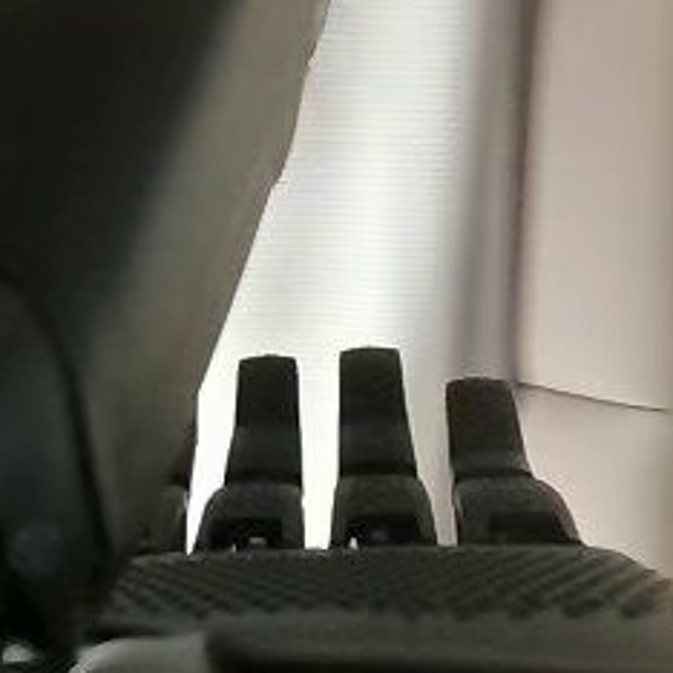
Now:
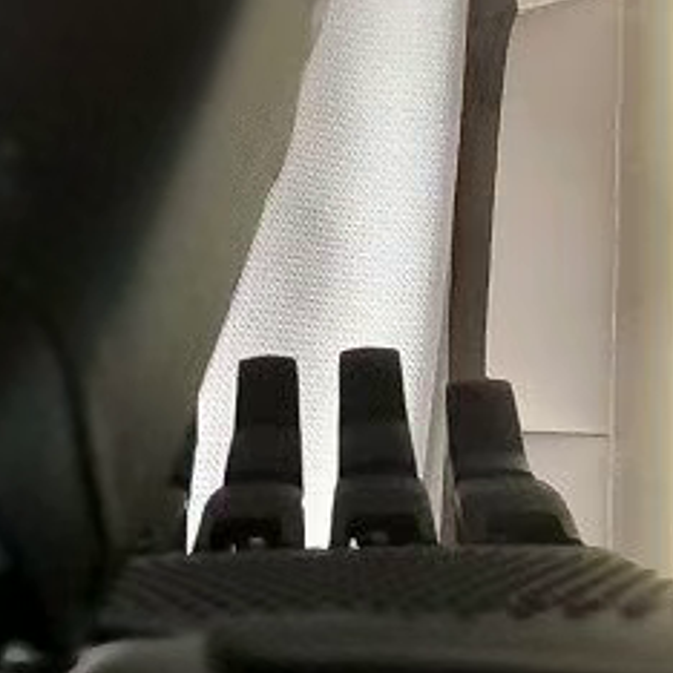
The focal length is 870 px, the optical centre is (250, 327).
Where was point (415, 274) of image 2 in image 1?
out of view
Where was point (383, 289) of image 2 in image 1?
out of view
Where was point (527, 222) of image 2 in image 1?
out of view
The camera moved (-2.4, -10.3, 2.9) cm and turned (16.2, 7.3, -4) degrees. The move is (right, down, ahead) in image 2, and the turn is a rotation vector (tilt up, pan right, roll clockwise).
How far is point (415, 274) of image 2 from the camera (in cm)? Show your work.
Same point in image 1: out of view, so can't triangulate
Depth ≈ 44.7 cm
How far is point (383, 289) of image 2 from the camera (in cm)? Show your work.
Same point in image 1: out of view, so can't triangulate
Depth ≈ 44.3 cm
